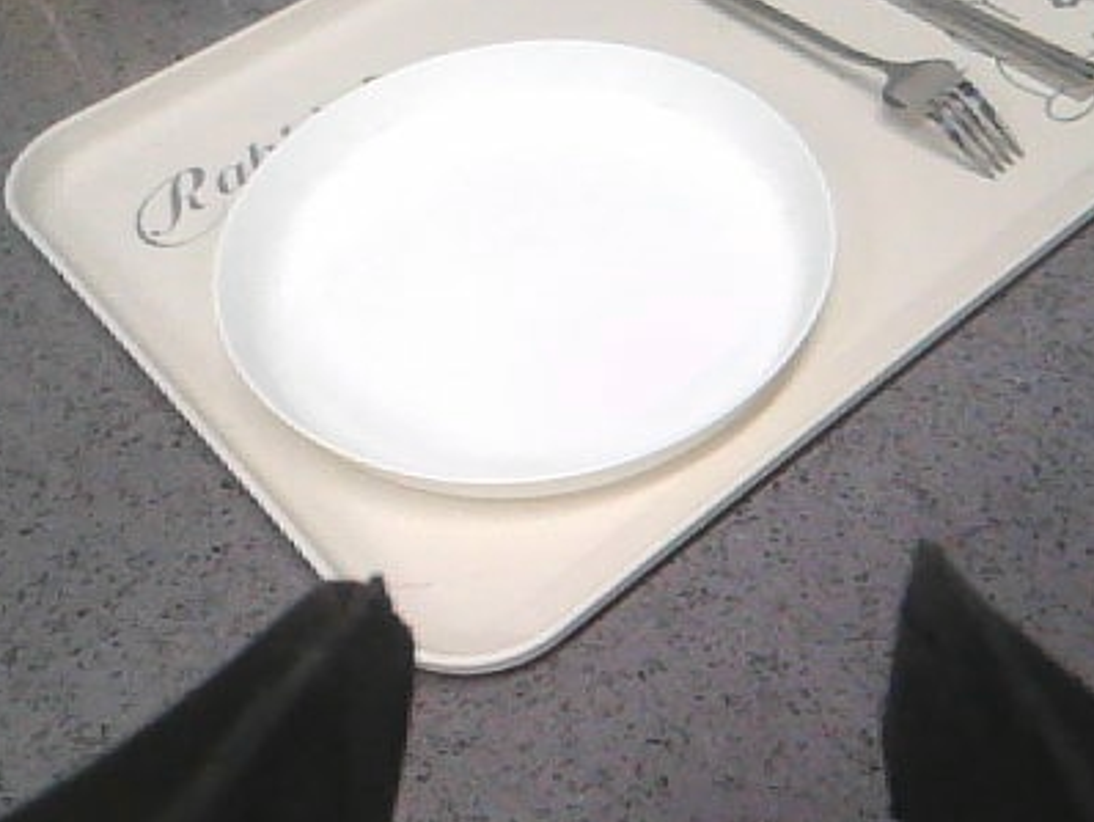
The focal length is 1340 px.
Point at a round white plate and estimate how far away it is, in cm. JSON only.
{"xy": [531, 262], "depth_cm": 41.4}
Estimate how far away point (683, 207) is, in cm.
42.4
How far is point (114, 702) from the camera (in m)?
0.334
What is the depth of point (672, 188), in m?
0.430
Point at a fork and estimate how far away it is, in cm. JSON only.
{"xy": [930, 86], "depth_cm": 44.6}
